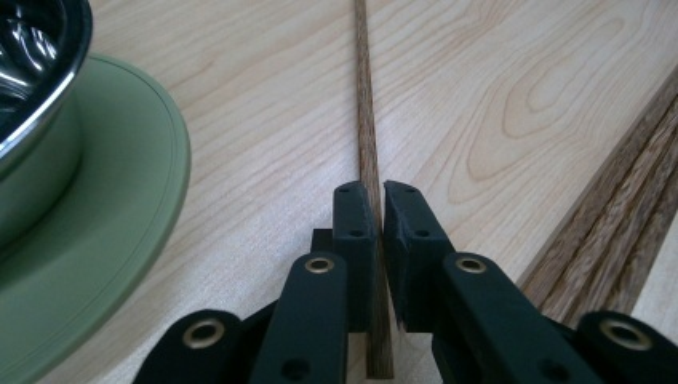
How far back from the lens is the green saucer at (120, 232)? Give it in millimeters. 115 millimeters.
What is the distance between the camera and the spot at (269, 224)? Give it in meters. 0.122 meters.
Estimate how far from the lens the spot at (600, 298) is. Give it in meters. 0.108 meters.
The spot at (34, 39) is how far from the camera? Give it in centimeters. 11.9 centimeters.
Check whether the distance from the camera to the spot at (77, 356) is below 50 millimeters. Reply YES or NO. NO.
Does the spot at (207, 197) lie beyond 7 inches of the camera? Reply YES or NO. NO.
